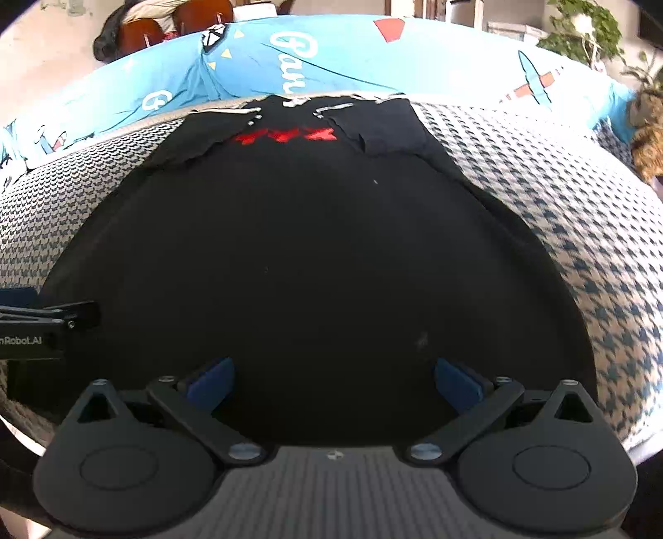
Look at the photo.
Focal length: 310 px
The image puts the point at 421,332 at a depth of 16.1 centimeters.
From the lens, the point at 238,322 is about 16.8 centimeters away.
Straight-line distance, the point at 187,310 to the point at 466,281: 17.4 centimeters.
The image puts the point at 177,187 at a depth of 27.3 centimeters.
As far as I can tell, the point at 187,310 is 17.3 centimeters from the camera.
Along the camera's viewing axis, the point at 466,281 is 18.2 centimeters out.
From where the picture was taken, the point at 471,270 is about 18.8 centimeters away.
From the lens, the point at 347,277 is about 18.8 centimeters away.
